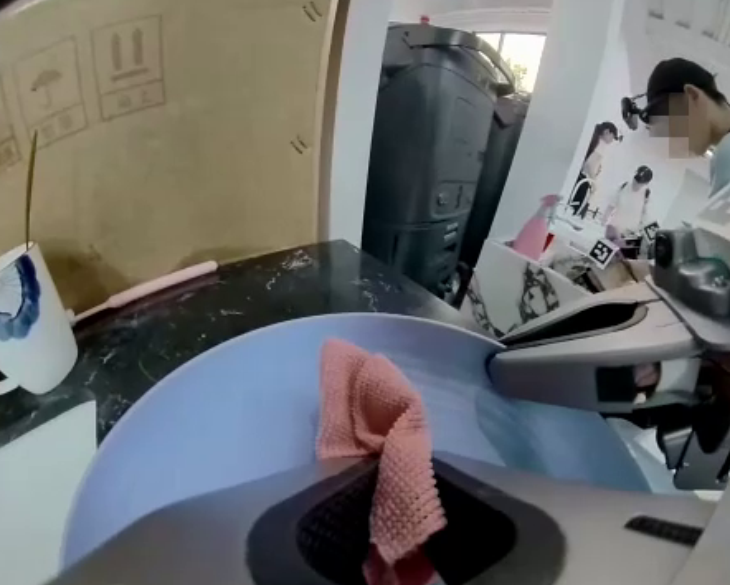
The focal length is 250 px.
Query: the camera and the spot at (542, 361) more than 60 mm apart?
Result: yes
Query: What's the depth to the spot at (426, 185) in millimetres?
Result: 725
Query: Which of these is closer to the viewer: the spot at (387, 351) or the spot at (459, 149)?
Result: spot at (387, 351)
Query: Less than 50 mm between the lens and the spot at (235, 451)?
Result: no
Query: Checking: how far is the spot at (387, 258) from my camera right now in millimetres?
Result: 819
Query: Find the depth of the spot at (199, 147). Measure in millimetres.
Result: 186
